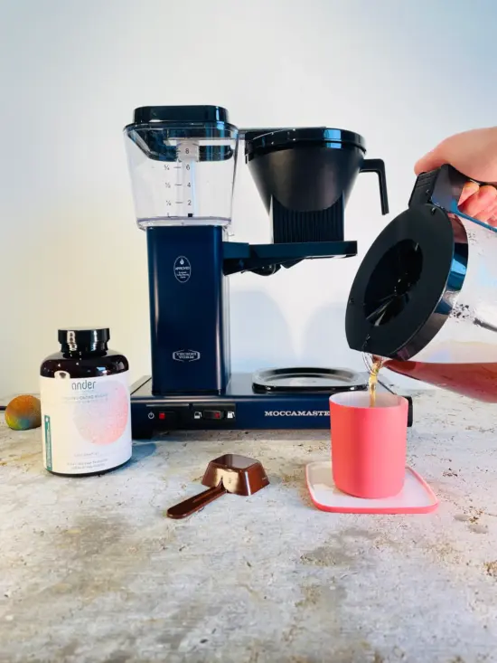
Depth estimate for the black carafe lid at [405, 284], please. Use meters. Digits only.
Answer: 0.640
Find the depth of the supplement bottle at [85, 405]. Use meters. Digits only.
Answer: 0.673
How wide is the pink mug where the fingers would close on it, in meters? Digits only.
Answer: 0.066
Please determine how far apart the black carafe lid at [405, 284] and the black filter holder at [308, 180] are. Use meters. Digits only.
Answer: 0.216
